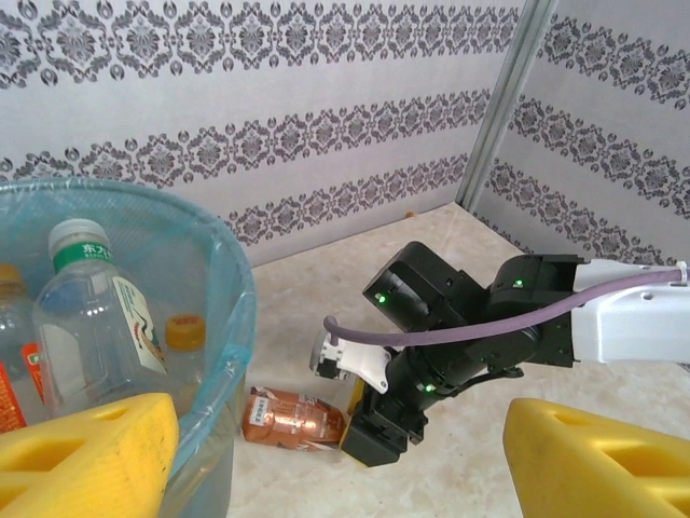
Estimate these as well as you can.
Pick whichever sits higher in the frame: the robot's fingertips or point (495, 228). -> point (495, 228)
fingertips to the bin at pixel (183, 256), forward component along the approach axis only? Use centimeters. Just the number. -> 21.8
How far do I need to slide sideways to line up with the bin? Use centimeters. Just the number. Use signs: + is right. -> -11.8
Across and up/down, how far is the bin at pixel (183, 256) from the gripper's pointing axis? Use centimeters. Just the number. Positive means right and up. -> (-11.8, -6.4)
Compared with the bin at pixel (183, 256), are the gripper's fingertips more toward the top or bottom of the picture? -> bottom
